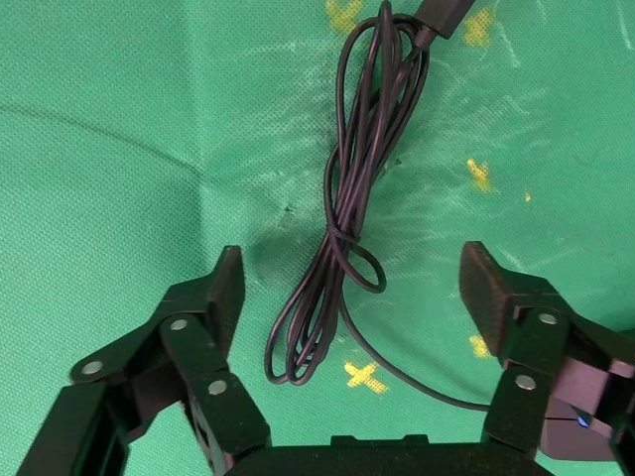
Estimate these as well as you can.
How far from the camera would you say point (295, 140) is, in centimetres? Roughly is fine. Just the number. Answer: 16
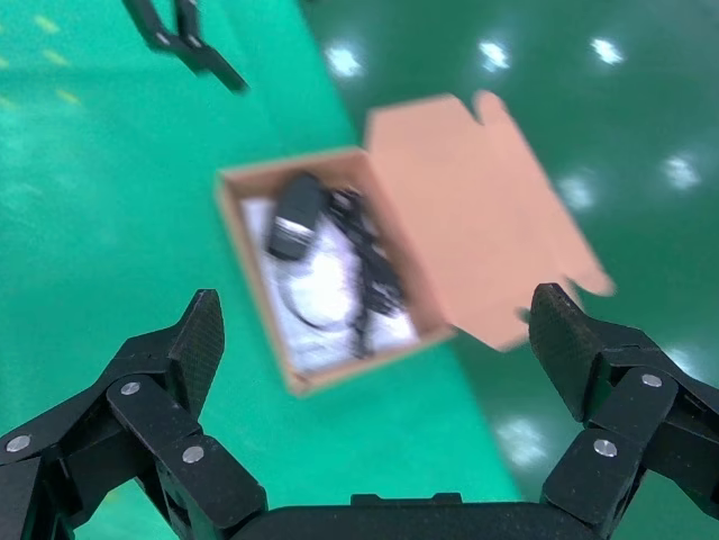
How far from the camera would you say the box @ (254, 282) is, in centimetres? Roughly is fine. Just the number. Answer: 52
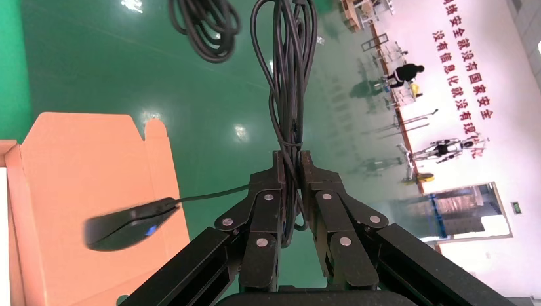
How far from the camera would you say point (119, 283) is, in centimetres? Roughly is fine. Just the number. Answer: 43
